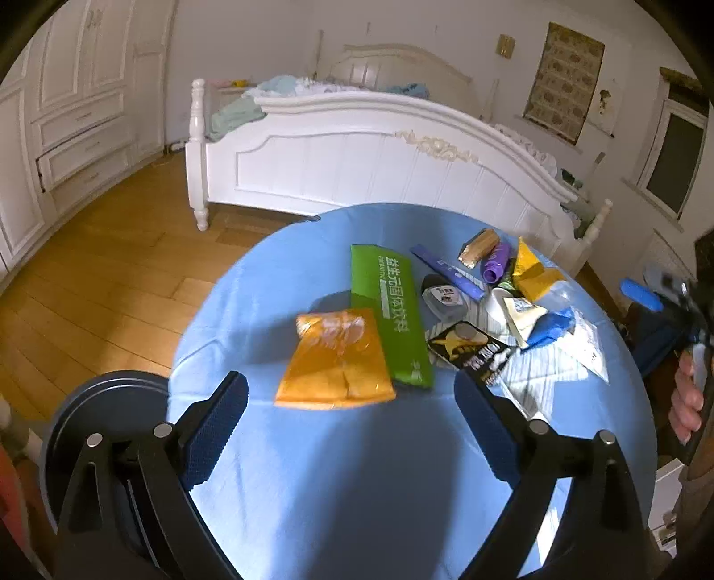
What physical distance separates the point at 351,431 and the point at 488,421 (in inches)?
3.60

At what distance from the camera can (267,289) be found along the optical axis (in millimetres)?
210

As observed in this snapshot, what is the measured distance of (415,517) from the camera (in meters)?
0.114

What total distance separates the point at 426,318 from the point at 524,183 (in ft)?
3.389

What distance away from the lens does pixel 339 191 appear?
1040mm

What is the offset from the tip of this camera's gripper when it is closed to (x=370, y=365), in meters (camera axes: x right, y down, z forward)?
(0.012, 0.007, 0.034)

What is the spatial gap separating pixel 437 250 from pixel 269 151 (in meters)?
0.899

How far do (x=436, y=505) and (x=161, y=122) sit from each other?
2818 millimetres

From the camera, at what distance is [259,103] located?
77.0 cm

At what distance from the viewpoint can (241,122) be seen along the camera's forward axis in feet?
2.753

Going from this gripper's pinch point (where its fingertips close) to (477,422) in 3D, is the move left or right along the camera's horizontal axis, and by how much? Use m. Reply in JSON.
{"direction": "right", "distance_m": 0.045}

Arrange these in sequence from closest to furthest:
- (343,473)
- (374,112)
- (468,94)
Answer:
(343,473) → (374,112) → (468,94)

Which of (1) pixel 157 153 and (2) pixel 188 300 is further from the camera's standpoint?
(1) pixel 157 153

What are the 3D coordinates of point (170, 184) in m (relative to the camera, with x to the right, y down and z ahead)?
(-1.225, -0.763, 1.464)

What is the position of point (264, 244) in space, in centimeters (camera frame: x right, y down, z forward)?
(-8.1, -5.0, 24.9)

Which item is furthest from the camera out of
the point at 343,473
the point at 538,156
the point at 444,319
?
the point at 538,156

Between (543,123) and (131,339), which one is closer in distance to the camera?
(131,339)

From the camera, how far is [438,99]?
2.195 meters

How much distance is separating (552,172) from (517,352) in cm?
145.4

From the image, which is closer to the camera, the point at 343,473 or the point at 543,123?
the point at 343,473

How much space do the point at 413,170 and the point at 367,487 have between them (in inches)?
40.73

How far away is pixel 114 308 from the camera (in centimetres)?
74.7

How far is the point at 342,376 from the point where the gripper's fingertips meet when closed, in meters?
0.028

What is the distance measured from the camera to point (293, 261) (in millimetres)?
240

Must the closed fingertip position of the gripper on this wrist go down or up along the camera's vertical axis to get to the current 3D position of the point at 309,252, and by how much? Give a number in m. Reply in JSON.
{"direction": "up", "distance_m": 0.077}

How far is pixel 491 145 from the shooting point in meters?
0.809

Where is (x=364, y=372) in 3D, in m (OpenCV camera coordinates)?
(0.008, 0.045, 0.160)
